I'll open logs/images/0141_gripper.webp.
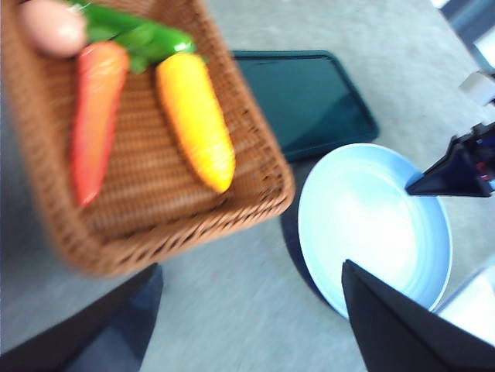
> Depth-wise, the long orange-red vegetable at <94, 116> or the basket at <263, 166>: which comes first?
the long orange-red vegetable
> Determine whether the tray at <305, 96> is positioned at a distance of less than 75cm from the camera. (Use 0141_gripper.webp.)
yes
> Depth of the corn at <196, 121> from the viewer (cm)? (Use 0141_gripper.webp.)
32.0cm
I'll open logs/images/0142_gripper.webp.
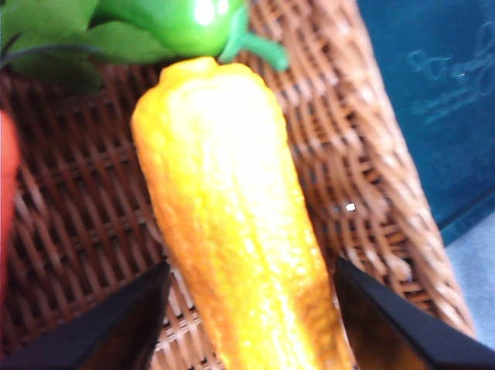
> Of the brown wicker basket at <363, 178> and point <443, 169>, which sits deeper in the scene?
point <443, 169>
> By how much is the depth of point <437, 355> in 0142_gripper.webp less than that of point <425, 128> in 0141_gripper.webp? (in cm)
56.0cm
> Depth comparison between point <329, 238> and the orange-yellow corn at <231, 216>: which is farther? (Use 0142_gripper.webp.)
point <329, 238>
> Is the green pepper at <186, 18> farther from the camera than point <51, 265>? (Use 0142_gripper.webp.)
no
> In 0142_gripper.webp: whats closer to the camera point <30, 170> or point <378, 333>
point <378, 333>
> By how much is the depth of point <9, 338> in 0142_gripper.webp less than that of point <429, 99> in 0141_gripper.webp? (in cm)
57.1cm
